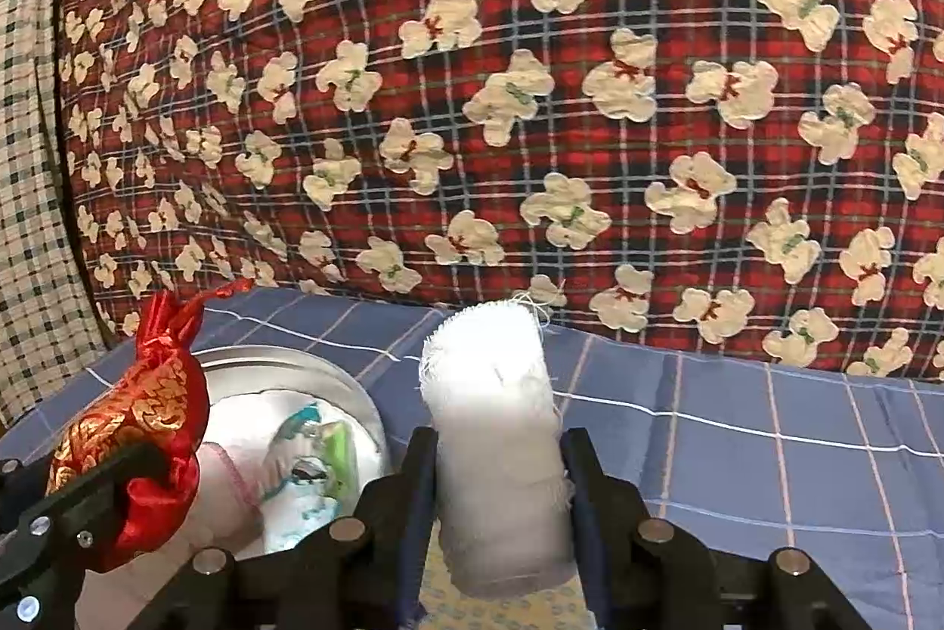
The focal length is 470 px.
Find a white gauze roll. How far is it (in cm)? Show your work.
Position in the image: (496, 451)
Endpoints: (436, 458), (559, 443)
Span in pixels = √((559 − 436)² + (458 − 443)²) = 124 px
Real span ≈ 2.9 cm
Depth = focal length × real span / span in pixels = 470 × 2.9 / 124 = 11.0 cm
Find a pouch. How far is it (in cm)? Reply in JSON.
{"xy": [136, 430], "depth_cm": 10.2}
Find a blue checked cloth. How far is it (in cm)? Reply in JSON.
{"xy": [832, 482], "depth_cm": 26.0}
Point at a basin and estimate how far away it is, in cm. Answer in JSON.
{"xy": [311, 376], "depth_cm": 32.7}
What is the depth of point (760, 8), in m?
0.251
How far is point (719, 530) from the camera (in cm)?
24.4
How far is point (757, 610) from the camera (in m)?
0.061
